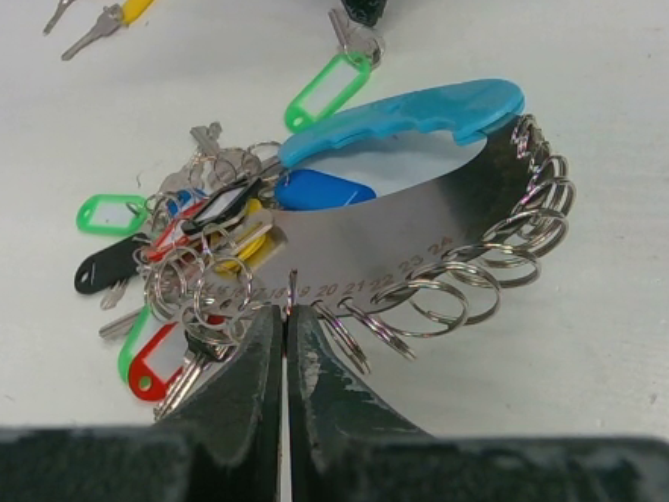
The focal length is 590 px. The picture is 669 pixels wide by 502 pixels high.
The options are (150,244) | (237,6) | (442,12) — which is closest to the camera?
(150,244)

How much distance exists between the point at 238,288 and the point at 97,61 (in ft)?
0.81

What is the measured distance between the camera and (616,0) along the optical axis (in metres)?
0.24

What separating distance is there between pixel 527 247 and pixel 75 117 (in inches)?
11.44

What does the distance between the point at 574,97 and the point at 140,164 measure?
0.685ft

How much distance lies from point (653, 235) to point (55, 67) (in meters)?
0.36

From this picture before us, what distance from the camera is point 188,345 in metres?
0.23

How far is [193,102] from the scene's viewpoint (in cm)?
31.3

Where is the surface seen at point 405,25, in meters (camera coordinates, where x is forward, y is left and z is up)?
(0.280, -0.033, 0.107)

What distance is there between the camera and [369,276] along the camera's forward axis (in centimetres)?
17.6

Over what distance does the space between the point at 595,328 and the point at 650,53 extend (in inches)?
4.38

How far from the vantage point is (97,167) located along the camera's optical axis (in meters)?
0.32

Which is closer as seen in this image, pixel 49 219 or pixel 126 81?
pixel 49 219

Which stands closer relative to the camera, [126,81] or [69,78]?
[126,81]

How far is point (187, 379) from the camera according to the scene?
0.23 metres

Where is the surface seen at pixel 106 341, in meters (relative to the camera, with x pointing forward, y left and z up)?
(0.261, 0.103, -0.041)

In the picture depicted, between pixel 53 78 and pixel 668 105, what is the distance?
0.35 m

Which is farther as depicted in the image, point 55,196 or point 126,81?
point 126,81

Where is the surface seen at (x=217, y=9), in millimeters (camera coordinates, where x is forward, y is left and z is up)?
(343, 69, 143)

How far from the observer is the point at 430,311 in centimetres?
21.3

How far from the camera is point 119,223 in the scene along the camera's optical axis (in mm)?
291

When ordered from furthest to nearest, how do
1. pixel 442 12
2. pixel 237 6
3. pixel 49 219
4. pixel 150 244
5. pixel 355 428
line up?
pixel 237 6 → pixel 49 219 → pixel 442 12 → pixel 150 244 → pixel 355 428

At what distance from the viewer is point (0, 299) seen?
0.30 metres
